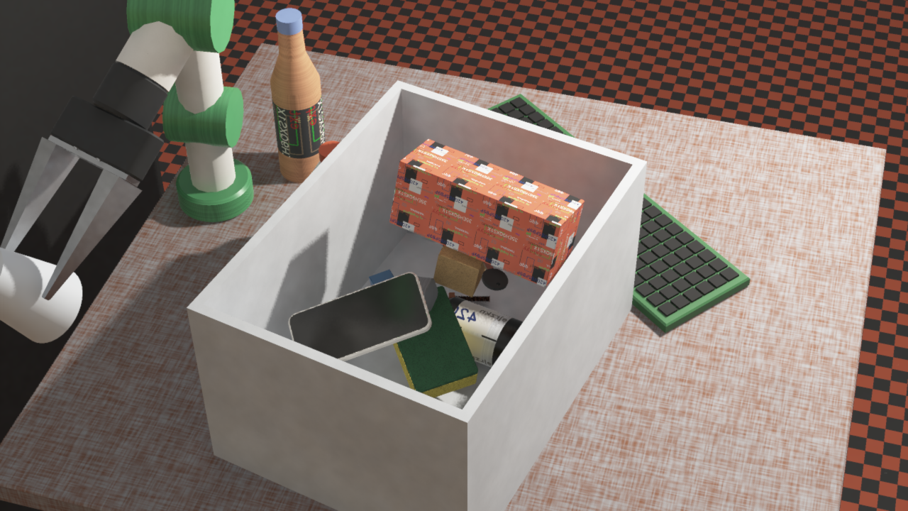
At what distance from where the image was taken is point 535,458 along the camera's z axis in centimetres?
155.7

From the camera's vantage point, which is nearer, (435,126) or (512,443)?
(512,443)

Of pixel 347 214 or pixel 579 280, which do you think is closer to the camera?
pixel 579 280

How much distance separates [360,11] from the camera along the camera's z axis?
3.553 meters

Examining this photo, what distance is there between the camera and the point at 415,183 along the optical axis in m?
1.534

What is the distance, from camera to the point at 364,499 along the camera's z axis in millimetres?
1477

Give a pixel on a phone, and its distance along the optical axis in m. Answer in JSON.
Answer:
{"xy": [364, 319], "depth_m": 1.525}

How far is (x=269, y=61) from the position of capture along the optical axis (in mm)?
2067

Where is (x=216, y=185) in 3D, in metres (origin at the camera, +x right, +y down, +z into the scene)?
(-0.287, -0.084, 1.810)

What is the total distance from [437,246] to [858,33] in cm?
200.1

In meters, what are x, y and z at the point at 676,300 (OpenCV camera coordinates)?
(0.252, 0.051, 1.703)

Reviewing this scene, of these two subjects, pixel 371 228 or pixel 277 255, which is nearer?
pixel 277 255

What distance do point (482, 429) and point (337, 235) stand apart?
1.193 ft

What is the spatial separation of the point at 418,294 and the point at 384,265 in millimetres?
251

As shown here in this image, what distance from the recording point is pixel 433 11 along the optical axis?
11.649ft

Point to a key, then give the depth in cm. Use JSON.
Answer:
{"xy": [494, 277], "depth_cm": 153.0}

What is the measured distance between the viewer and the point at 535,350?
1.428 metres

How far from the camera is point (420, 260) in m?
1.774

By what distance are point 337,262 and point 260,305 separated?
154mm
